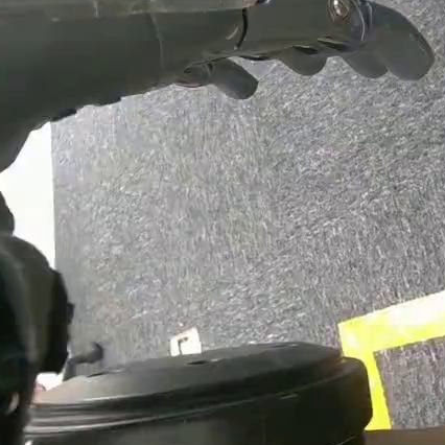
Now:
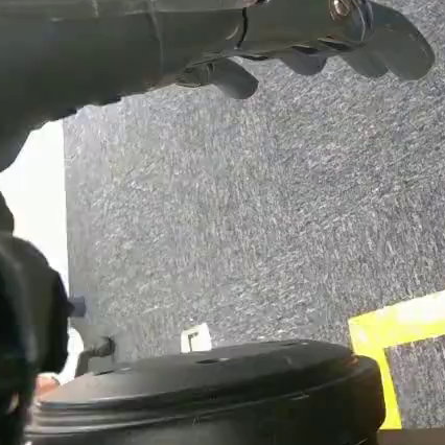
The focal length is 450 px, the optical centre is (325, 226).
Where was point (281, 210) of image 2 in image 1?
[271, 214]
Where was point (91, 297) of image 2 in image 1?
[80, 302]
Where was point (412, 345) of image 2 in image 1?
[401, 348]
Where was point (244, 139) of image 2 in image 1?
[235, 144]
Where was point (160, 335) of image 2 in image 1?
[149, 341]
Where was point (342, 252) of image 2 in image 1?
[332, 256]
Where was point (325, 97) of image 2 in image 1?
[315, 103]
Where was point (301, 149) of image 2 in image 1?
[291, 154]
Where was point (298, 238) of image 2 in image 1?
[288, 243]
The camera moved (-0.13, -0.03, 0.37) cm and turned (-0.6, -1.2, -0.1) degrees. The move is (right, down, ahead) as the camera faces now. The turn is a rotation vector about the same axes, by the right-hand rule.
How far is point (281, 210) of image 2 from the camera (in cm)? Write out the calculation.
Same point in image 1: (271, 214)
Lens distortion: small
Corrected for the turn = (271, 214) rotated by (0.6, 1.2, 0.1) degrees = (281, 209)
Parallax in y = 209 − 210 = -1 px, too small to triangulate
Depth by eye ≈ 79.7 cm
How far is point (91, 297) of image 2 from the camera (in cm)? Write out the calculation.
Same point in image 1: (80, 302)
Lens distortion: small
Corrected for the turn = (80, 302) rotated by (0.6, 1.2, 0.1) degrees = (92, 296)
Parallax in x = 92 − 91 = 1 px, too small to triangulate
Depth by eye ≈ 130.5 cm
